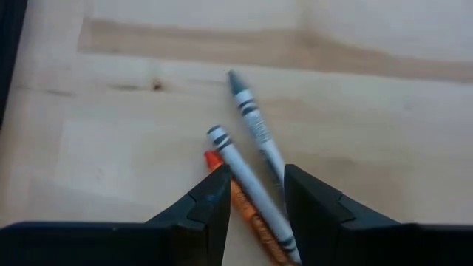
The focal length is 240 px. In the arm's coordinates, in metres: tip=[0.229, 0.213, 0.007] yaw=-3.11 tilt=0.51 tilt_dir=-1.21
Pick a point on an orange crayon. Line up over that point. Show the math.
Orange crayon: at (247, 214)
Spot straight below the gripper: (263, 175)
Error right in the picture ≈ -0.007 m
Error up in the picture ≈ -0.019 m
Picture right, in the arm's axes = (cos(yaw), sin(yaw)) = (cos(-3.11), sin(-3.11)) = (-1.000, -0.032)
Picture up, in the arm's axes = (-sin(yaw), cos(yaw)) = (0.032, -1.000)
Move = error right × picture right + error up × picture up = -0.007 × (-1.000, -0.032) + (-0.019) × (0.032, -1.000) = (0.006, 0.019) m
Target = tip + move = (0.229, 0.213) + (0.006, 0.019) = (0.235, 0.232) m
Distance to move = √(0.006² + 0.019²) = 0.01992 m
Lined up already (within 0.02 m)? 0.01992 < 0.02, so yes
